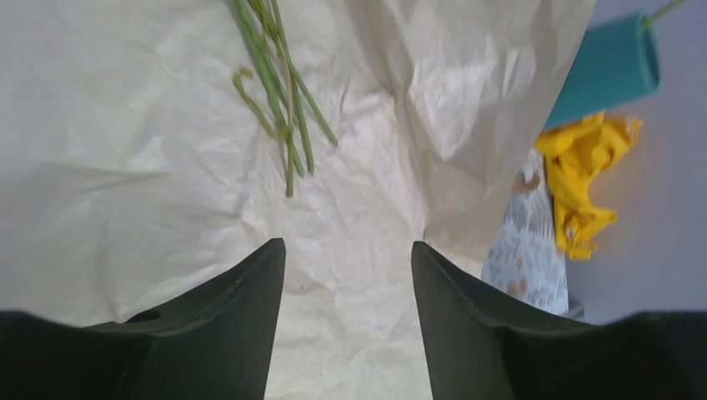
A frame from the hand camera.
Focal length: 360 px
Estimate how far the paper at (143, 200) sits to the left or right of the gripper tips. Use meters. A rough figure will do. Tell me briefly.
0.13 m to the left, roughly.
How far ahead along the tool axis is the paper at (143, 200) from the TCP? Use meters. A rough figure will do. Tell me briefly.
It's 0.06 m.
